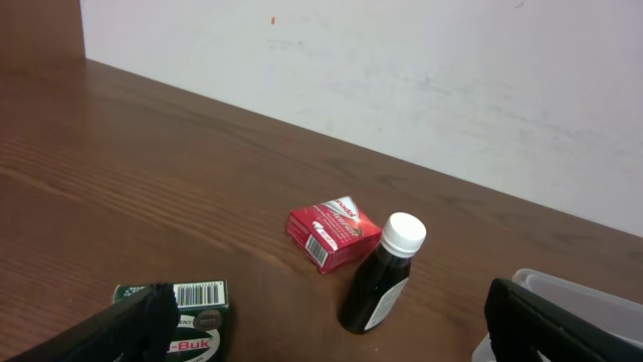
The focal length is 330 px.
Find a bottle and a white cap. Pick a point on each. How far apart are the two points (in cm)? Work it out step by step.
Bottle: pixel (383, 272), depth ≈ 25.4 cm
White cap: pixel (405, 230), depth ≈ 24.3 cm
Offset across the image ≈ 3.7 cm
Depth offset = 25.4 - 24.3 = 1.1 cm
Distance = √(offset across the image² + depth offset²) = √(3.7² + 1.1²) = 3.9 cm
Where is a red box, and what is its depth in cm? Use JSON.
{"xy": [336, 234], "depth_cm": 33.1}
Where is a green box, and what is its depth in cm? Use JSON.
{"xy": [202, 297], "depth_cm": 20.5}
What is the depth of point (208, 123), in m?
0.556
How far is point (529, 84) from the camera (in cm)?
53.1
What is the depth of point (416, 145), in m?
0.617
